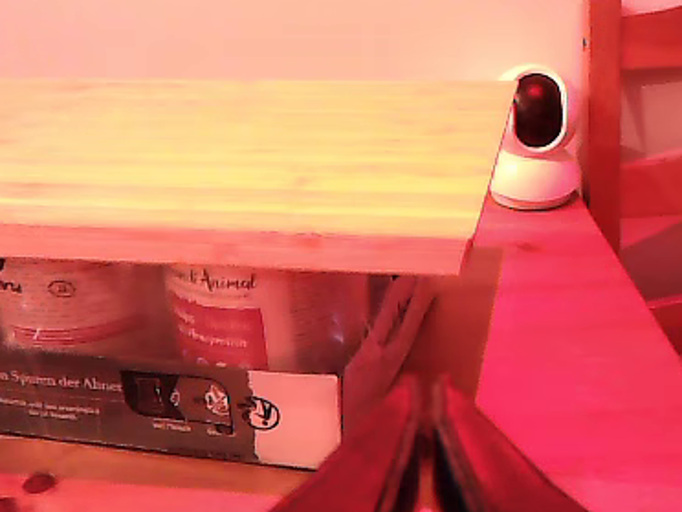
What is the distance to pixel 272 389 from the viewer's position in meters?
0.373

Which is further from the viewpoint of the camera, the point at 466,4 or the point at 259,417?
the point at 466,4

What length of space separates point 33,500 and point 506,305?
27.7cm

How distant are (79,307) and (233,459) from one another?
10.1 cm

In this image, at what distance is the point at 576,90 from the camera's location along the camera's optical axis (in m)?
0.717

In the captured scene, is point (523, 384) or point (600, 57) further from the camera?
point (600, 57)

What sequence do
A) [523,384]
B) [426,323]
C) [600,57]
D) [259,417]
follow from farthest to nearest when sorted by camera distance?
[600,57], [426,323], [523,384], [259,417]

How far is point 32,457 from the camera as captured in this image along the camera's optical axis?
0.420 meters

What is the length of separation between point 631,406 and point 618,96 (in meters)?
0.372

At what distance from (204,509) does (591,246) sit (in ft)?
1.093

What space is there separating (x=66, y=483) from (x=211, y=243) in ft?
0.571

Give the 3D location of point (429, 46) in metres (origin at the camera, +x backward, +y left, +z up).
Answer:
(-0.715, -0.077, 0.182)

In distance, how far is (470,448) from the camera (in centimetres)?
10.4

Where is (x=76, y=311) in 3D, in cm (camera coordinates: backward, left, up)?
(-40.1, 12.2, -2.5)

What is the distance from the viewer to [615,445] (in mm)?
388

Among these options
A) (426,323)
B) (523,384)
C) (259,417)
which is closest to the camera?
(259,417)

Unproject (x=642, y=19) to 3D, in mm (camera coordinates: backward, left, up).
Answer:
(-686, -256, 201)

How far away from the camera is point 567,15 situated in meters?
0.698

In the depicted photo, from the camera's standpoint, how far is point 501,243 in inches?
23.36

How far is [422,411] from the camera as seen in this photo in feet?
0.386

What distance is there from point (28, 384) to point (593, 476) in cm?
27.1

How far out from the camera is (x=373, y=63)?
724 mm
